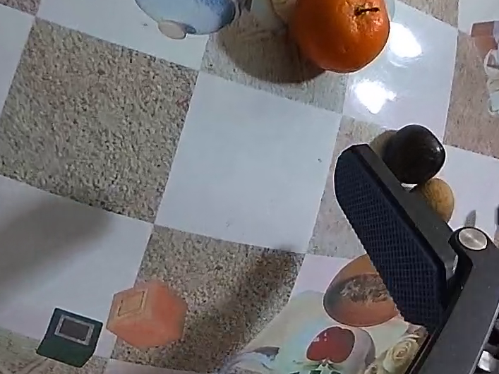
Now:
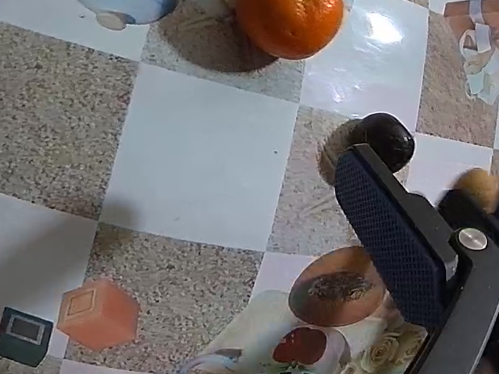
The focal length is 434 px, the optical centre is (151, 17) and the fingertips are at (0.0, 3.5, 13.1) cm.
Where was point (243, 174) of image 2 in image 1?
[288, 181]
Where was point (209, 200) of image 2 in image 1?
[258, 204]
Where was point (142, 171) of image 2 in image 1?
[197, 176]
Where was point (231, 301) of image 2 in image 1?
[272, 301]
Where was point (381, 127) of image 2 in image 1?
[415, 137]
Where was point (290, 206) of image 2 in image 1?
[330, 211]
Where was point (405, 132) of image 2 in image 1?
[437, 143]
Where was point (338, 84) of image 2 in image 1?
[376, 96]
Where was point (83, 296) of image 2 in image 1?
[134, 297]
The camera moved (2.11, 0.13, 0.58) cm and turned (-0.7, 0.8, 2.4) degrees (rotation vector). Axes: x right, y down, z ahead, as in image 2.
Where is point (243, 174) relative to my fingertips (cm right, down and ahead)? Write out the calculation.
Same point in image 1: (288, 181)
Lens distortion: too large to triangulate
Estimated depth ≈ 15.6 cm
Right of the camera ≈ 3.5 cm
Down from the camera ≈ 6.0 cm
From the fingertips = (right, down, depth) − fingertips = (3.5, 6.0, 15.6) − (0.0, 3.5, 13.1) = (3.5, 2.5, 2.5) cm
Is that point where the fingertips would close? no
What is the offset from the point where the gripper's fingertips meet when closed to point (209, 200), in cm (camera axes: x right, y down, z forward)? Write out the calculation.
Same point in image 1: (258, 204)
Lens distortion: too large to triangulate
Estimated depth ≈ 15.2 cm
Right of the camera ≈ 2.2 cm
Down from the camera ≈ 6.9 cm
From the fingertips = (right, down, depth) − fingertips = (2.2, 6.9, 15.2) − (0.0, 3.5, 13.1) = (2.2, 3.4, 2.1) cm
Is that point where the fingertips would close? no
